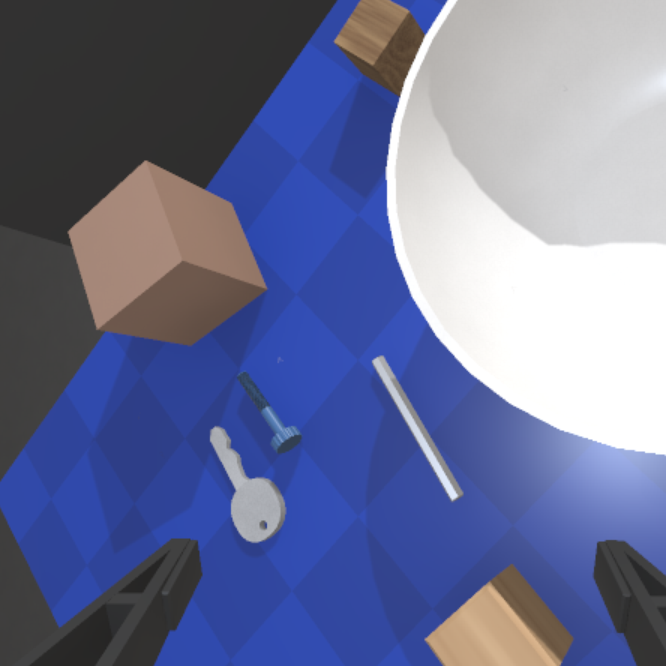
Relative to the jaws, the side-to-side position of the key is 6 cm to the left.
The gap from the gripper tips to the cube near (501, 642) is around 5 cm.
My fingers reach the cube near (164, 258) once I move 9 cm to the left, 6 cm up and 9 cm forward.
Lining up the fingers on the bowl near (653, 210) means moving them 8 cm to the right and 8 cm up.
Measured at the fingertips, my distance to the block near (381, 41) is 18 cm.
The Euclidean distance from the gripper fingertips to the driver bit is 7 cm.
